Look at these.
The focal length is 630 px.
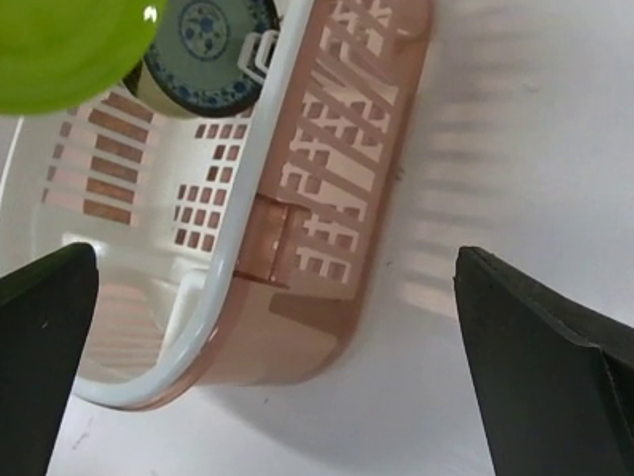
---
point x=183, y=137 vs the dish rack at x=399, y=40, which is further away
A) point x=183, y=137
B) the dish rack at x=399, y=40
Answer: A
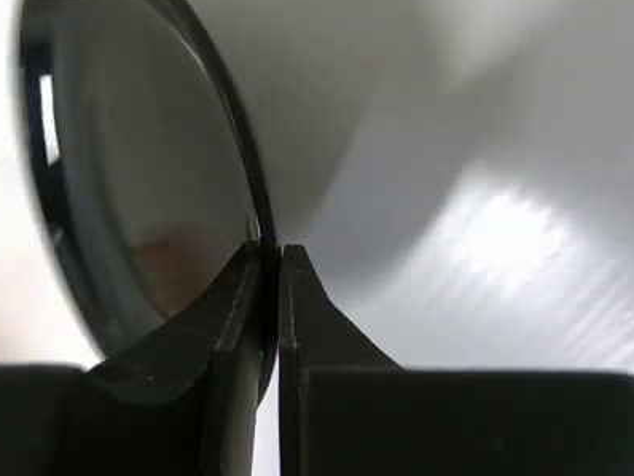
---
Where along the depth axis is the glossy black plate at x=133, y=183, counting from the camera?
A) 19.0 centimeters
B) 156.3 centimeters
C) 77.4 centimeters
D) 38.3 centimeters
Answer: A
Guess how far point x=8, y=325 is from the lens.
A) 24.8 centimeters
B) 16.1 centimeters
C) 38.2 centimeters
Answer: C
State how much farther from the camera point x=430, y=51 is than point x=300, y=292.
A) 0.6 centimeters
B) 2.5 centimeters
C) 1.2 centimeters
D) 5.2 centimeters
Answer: D
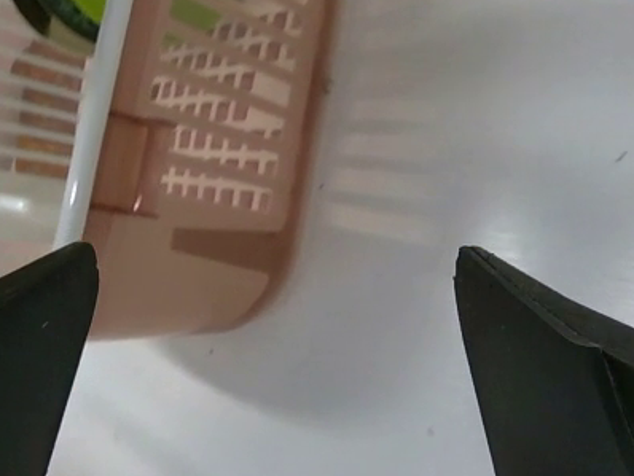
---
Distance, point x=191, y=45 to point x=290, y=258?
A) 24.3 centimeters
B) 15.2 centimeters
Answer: B
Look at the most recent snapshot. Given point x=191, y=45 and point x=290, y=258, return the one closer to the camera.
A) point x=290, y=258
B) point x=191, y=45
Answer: B
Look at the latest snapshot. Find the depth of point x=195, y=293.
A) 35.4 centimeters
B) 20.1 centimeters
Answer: A
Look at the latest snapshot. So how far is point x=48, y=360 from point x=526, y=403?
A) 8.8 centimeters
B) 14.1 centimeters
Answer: A
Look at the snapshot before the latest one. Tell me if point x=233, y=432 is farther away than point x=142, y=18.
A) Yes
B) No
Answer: B
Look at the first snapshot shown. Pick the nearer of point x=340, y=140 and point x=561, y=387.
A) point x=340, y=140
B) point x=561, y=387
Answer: B
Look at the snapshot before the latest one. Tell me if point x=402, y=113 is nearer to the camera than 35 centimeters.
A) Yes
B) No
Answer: A
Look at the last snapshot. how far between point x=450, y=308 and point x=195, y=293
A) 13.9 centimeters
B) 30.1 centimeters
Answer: A
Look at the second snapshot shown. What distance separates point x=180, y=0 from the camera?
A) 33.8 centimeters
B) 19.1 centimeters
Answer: B
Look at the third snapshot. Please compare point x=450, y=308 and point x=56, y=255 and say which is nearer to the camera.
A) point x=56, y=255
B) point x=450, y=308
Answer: A
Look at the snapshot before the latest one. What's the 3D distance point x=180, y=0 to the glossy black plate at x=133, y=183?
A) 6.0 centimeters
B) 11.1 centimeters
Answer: A
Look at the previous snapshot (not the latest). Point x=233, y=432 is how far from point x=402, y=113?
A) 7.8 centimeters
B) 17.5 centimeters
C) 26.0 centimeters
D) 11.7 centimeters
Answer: D
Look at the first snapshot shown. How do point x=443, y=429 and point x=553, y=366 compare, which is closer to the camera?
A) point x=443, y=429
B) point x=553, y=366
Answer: B
